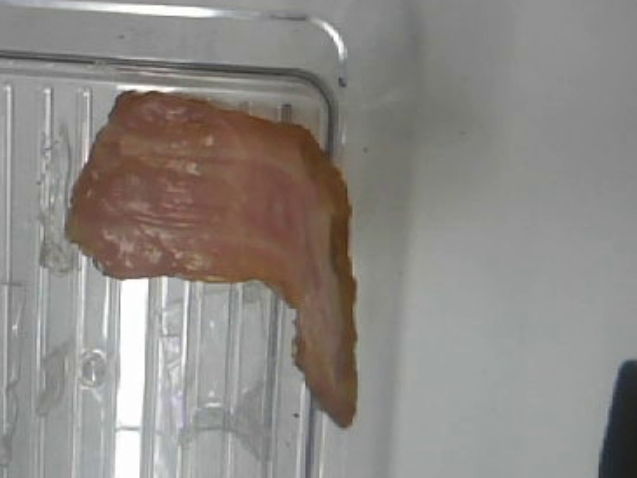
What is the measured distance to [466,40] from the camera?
21.5cm

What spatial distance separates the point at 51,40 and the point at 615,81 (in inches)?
5.62

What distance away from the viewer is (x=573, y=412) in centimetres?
23.1

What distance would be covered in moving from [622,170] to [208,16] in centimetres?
10.9

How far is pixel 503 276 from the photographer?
0.741 feet

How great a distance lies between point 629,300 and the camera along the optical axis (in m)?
0.224

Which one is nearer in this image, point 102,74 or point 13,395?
point 102,74

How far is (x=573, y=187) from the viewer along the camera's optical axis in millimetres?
220

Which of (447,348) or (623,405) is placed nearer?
(623,405)

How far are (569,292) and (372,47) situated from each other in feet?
0.260

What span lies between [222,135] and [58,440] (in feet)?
0.332

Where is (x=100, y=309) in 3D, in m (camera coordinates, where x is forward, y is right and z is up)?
(0.240, -0.060, -0.019)

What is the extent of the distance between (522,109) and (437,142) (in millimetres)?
22

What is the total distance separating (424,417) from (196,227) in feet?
0.258

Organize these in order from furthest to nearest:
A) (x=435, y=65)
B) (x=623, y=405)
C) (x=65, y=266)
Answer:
1. (x=65, y=266)
2. (x=435, y=65)
3. (x=623, y=405)

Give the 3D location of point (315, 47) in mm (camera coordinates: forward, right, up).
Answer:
(218, -1, 48)

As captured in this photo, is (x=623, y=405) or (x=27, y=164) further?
(x=27, y=164)

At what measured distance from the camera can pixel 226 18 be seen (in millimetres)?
218

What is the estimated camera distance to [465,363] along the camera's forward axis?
9.11 inches

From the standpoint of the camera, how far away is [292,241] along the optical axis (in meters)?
0.213

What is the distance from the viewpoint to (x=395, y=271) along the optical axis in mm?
229

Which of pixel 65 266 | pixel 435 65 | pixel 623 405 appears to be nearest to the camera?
pixel 623 405

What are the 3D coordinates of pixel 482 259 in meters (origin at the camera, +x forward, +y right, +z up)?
(0.226, 0.042, -0.005)
